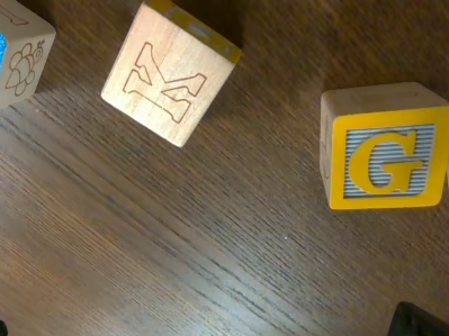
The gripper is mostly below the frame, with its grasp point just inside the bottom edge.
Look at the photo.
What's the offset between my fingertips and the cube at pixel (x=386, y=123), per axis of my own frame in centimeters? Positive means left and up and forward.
-5.6, +4.8, +2.9
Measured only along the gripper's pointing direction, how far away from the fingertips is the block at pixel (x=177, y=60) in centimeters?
4.0
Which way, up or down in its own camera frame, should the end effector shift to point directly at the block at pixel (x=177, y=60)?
up
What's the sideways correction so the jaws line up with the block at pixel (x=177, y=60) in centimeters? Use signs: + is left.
+0.2
